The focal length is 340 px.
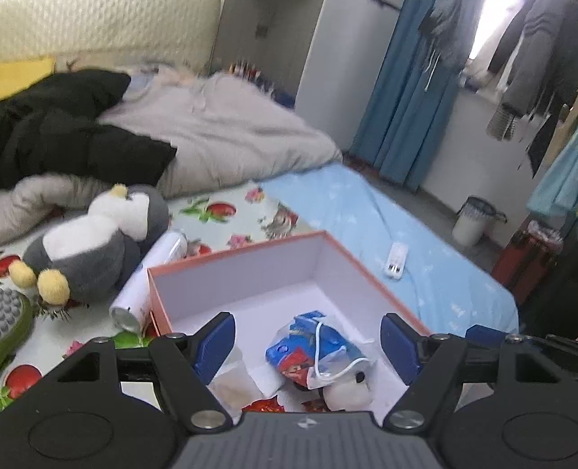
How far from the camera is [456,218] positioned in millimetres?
2222

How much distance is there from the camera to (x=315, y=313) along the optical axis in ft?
1.534

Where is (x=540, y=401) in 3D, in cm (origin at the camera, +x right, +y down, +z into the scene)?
(5.4, 3.6, 5.1)

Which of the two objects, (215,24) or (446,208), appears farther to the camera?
(446,208)

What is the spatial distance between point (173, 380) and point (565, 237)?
2.102 metres

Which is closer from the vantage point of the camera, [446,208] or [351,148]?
[446,208]

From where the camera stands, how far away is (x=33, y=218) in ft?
1.750

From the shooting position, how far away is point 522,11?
1001 millimetres

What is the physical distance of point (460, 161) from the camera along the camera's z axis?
7.042ft

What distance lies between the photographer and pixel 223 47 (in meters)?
1.879

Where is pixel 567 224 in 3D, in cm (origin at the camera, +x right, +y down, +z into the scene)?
(167.9, -7.3, 152.4)

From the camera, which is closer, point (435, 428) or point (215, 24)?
point (435, 428)

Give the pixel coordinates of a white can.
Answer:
(142, 283)

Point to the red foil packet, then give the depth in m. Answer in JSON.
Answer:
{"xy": [265, 404], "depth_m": 0.380}

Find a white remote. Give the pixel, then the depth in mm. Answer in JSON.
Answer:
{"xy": [397, 260], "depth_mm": 736}

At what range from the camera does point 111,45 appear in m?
1.433

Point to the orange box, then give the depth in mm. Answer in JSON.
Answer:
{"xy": [332, 277], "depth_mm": 584}

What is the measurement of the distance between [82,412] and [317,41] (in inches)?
82.67

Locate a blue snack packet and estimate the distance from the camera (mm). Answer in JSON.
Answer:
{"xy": [298, 348], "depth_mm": 452}

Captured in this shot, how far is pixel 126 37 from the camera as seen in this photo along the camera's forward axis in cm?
146.1

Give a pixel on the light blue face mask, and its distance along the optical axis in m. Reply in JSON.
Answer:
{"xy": [341, 364], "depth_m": 0.367}

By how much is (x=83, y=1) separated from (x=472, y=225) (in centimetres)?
266.5

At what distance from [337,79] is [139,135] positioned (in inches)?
69.72
